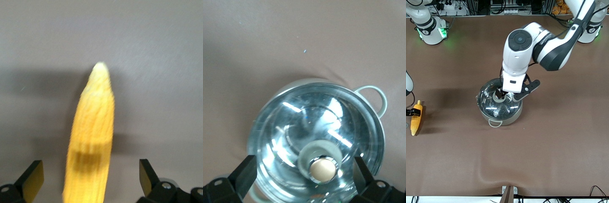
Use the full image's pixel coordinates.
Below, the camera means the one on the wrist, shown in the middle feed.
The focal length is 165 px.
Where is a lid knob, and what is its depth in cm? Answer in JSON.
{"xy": [322, 169], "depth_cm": 22.0}
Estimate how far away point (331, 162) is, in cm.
22.2
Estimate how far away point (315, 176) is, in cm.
22.1
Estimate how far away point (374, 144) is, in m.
0.294
